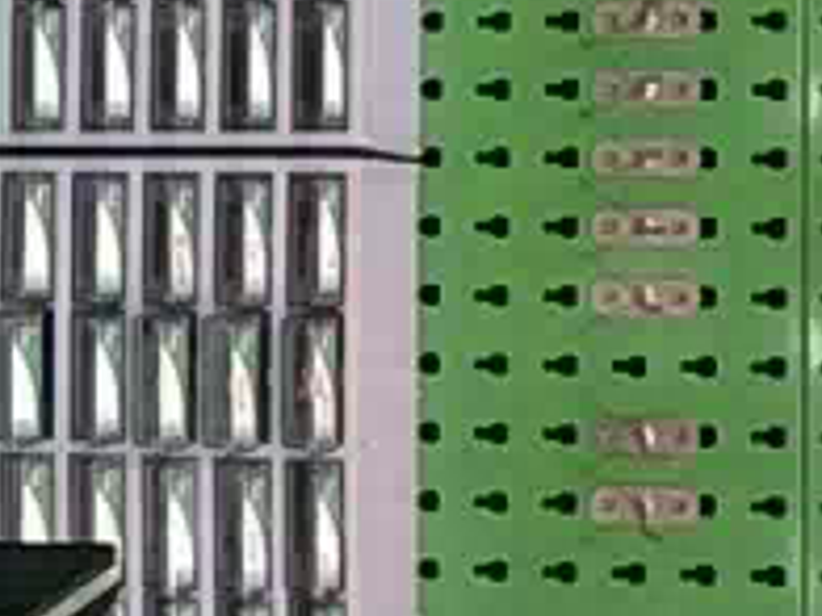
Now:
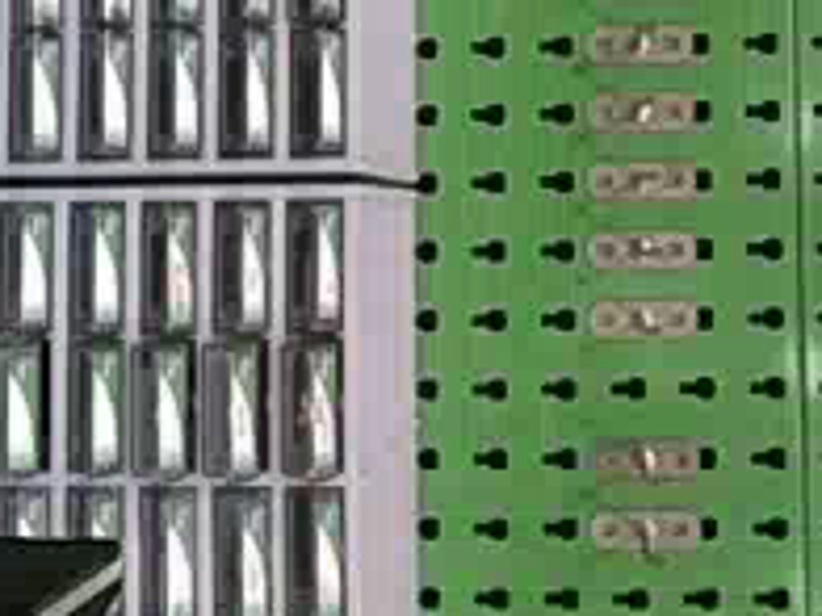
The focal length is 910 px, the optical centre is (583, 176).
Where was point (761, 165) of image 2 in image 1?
[767, 144]
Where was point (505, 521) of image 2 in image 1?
[504, 495]
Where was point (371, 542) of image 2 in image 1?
[370, 514]
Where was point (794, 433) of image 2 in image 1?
[795, 413]
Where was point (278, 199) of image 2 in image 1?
[280, 172]
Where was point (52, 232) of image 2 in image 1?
[54, 202]
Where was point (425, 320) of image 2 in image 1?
[428, 295]
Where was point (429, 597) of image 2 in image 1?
[428, 567]
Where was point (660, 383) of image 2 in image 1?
[661, 361]
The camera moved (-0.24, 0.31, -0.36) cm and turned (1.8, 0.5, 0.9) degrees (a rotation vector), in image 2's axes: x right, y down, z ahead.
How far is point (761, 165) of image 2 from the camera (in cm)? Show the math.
Match in image 1: (767, 144)
Lens distortion: small
Without the rotation = (767, 144) rotated by (-1.8, -0.5, -0.9) degrees = (758, 170)
Shift in y = 170 − 165 = 5 px, too small to triangulate
Depth by eye ≈ 65.4 cm
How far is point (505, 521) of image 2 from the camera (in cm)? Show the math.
Match in image 1: (504, 495)
Lens distortion: small
Without the rotation = (504, 495) rotated by (-1.8, -0.5, -0.9) degrees = (500, 529)
Shift in y = 529 − 521 = 8 px, too small to triangulate
Depth by eye ≈ 65.7 cm
